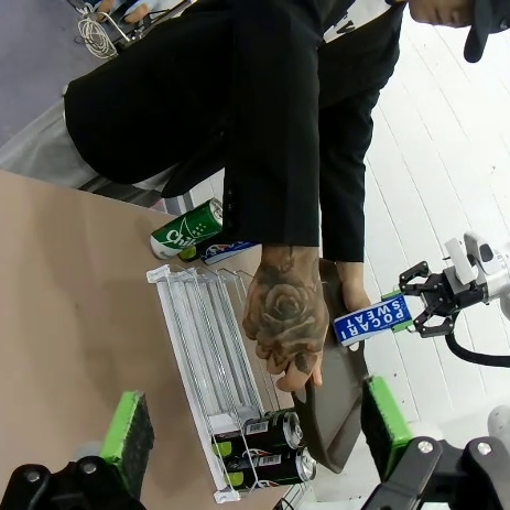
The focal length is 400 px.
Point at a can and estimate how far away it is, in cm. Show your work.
Pixel: (201, 223)
Endpoints: (181, 216), (195, 243)
Apparent size = √((195 − 181)² + (243 − 216)²) = 30 px
Physical size ≈ 4.7 cm
Distance = focal length × physical size ÷ apparent size = 400 × 4.7 ÷ 30 = 62.7 cm
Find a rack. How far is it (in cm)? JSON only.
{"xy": [230, 390], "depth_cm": 68.0}
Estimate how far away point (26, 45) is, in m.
1.51
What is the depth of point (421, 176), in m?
2.02
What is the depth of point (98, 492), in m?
0.08
